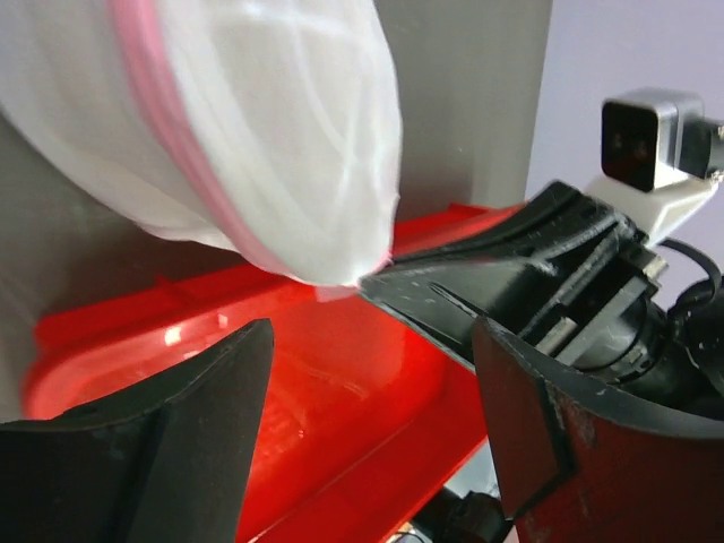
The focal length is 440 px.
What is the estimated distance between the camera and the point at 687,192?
20.1cm

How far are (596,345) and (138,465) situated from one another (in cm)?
21.5

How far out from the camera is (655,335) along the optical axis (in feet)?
0.761

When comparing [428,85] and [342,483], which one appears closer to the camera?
[428,85]

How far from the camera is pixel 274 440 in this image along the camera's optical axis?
363mm

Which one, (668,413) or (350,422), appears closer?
(668,413)

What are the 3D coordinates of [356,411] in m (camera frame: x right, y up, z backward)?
(-0.011, -0.138, -0.439)

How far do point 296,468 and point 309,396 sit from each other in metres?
0.074

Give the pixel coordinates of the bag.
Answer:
(249, 125)

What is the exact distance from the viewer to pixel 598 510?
0.067m

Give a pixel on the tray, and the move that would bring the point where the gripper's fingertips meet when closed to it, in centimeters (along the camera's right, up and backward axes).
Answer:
(306, 373), offset (-5.2, -6.5, -21.7)

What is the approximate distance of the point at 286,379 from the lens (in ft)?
1.151

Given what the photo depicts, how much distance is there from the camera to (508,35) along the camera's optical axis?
1.457 feet

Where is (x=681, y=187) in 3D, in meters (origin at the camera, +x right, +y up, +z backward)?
(0.147, 0.040, -0.204)

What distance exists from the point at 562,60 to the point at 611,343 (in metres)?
0.446

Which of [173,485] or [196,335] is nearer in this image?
[173,485]

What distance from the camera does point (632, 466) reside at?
5.6cm

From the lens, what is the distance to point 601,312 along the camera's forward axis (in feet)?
0.658

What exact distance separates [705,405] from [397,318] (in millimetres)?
185
